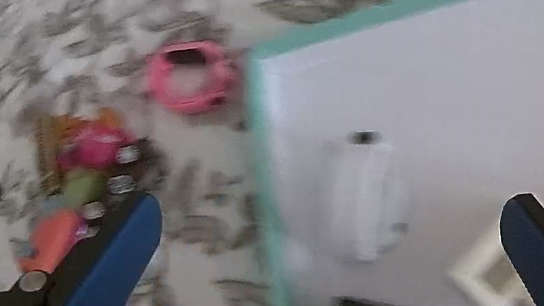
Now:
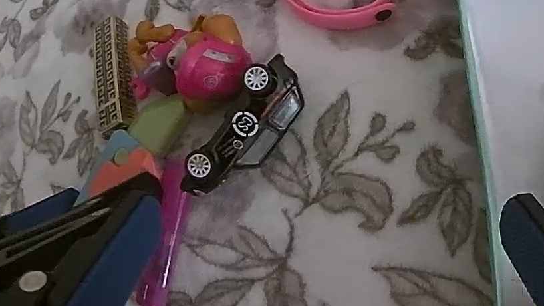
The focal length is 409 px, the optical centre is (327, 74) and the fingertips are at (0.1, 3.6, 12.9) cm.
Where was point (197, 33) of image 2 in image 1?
[97, 122]
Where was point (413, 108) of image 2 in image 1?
[242, 165]
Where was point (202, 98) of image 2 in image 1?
[100, 168]
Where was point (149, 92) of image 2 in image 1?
[72, 166]
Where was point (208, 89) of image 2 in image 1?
[99, 162]
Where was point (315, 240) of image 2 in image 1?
[177, 263]
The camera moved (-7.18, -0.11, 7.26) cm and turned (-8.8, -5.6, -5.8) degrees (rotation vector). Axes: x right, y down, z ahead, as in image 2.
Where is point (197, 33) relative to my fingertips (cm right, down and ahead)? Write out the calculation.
Same point in image 1: (97, 122)
Lens distortion: too large to triangulate
Depth by eye: about 18.8 cm
Right of the camera: about -6.2 cm
Down from the camera: about -1.9 cm
Offset = (right, down, depth) - fingertips = (-6.2, -1.9, 18.8) - (0.1, 3.6, 12.9) = (-6.3, -5.5, 5.9) cm
Would closing now pinch that exact spot? no
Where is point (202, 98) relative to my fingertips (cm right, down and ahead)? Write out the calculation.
Same point in image 1: (100, 168)
Lens distortion: too large to triangulate
Depth by eye: about 18.2 cm
Right of the camera = (x - centre x) * depth / focal length = (202 - 327) * 18.2 / 409 = -5.6 cm
Down from the camera = (y - centre y) * depth / focal length = (98 - 74) * 18.2 / 409 = 1.1 cm
Offset = (right, down, depth) - fingertips = (-5.6, 1.1, 18.2) - (0.1, 3.6, 12.9) = (-5.7, -2.5, 5.3) cm
Would closing now pinch that exact spot? no
